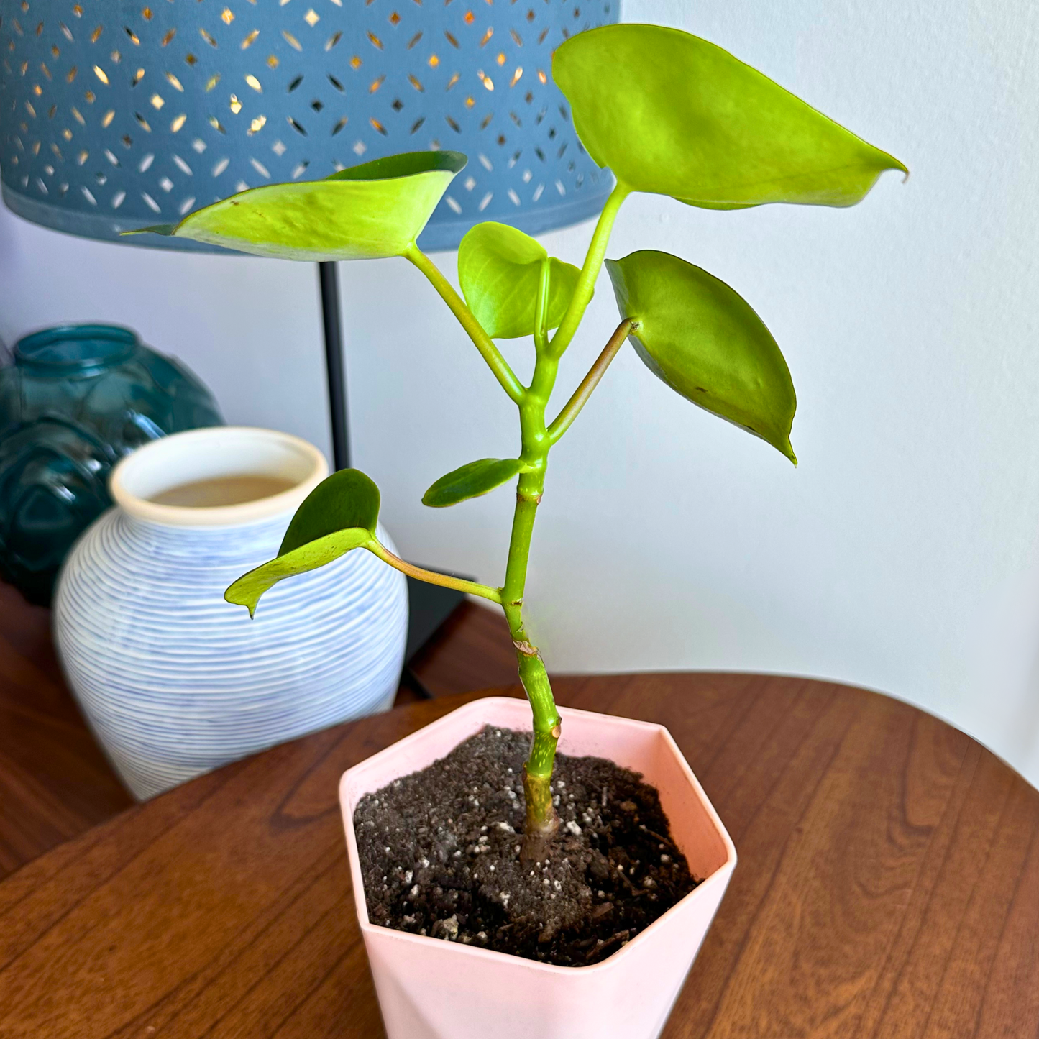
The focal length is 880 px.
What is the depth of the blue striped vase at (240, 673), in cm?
51.8
